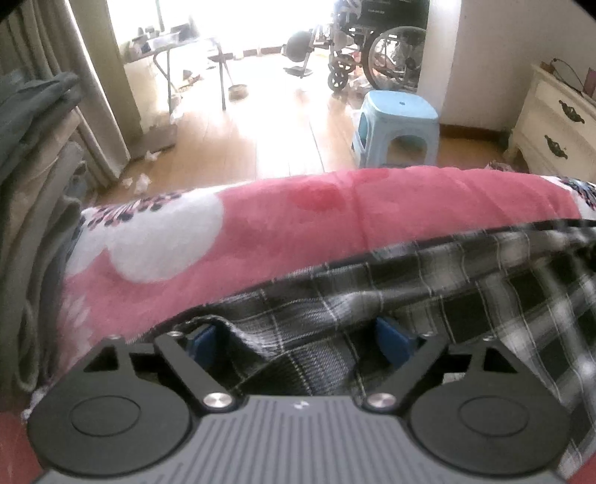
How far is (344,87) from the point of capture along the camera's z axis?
4.890 feet

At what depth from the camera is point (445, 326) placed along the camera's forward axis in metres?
0.14

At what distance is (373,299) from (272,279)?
6.0cm

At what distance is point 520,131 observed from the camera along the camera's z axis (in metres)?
0.93

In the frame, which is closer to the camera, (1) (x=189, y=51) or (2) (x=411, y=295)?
(2) (x=411, y=295)

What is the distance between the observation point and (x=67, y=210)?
16.1 centimetres

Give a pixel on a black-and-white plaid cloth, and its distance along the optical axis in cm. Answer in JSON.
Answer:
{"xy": [484, 298], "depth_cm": 14.8}

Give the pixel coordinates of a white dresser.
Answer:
(559, 123)

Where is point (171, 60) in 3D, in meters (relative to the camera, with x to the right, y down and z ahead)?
(-0.920, -1.362, 1.463)

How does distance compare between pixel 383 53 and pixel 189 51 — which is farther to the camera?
pixel 189 51

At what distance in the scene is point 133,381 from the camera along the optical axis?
0.06 m

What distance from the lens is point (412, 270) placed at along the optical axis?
15.6 cm

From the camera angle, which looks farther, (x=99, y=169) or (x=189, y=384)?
(x=99, y=169)

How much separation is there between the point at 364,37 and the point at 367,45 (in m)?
0.06

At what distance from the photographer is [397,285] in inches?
5.97

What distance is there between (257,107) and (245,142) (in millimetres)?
379

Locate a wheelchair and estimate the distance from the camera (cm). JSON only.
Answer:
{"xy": [373, 45], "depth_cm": 119.3}

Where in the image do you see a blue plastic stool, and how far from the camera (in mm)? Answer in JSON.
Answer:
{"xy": [399, 127], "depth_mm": 824}

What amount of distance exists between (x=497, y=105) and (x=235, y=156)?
133.8cm

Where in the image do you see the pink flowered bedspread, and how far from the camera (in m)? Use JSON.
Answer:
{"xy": [298, 223], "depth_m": 0.192}

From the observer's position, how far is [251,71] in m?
1.81

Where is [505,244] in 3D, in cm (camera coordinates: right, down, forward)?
(15.1, -0.6, 16.5)
